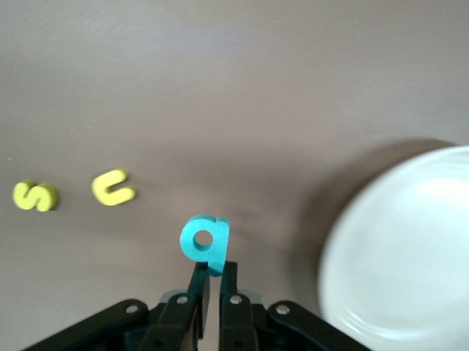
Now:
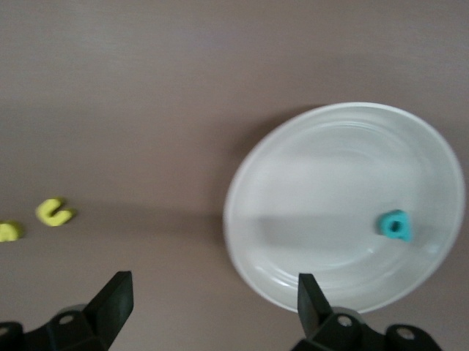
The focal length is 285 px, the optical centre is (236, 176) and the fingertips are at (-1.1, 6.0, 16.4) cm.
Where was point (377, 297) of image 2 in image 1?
out of view
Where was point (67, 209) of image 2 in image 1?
[130, 187]
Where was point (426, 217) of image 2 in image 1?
out of view
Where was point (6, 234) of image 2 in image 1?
[36, 201]
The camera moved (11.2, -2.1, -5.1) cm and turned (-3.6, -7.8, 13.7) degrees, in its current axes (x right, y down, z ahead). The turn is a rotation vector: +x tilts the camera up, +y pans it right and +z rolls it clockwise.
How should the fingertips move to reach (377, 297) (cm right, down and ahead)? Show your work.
In image 1: out of view, so can't triangulate
Depth ≈ 27.1 cm
Right of the camera ≈ 13.6 cm
Down from the camera ≈ 11.7 cm
Offset = (right, down, depth) − fingertips = (13.6, 11.7, 27.1) − (-1.1, 6.0, 16.4) = (14.7, 5.7, 10.7) cm
Between the fingers? no
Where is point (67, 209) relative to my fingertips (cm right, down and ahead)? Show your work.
In image 1: (130, 187)
Lens distortion: small
Corrected for the turn = (130, 187) rotated by (3.6, 7.8, -13.7) degrees = (175, 188)
Parallax in x = 175 − 67 = 108 px
Pixels from centre = 175 − 236 = -61 px
Depth = (focal length × move right − pixels from centre × move ahead) ÷ parallax = (285 × 11.2 − (-61) × (-5.1)) ÷ 108 = (3192 − 311.1) ÷ 108 = 2880.9 ÷ 108 = 26.7 cm
Right of the camera ≈ -16.0 cm
Down from the camera ≈ 3.1 cm
Offset = (right, down, depth) − fingertips = (-16.0, 3.1, 26.7) − (-1.1, 6.0, 16.4) = (-14.9, -2.9, 10.3) cm
Between the fingers? no
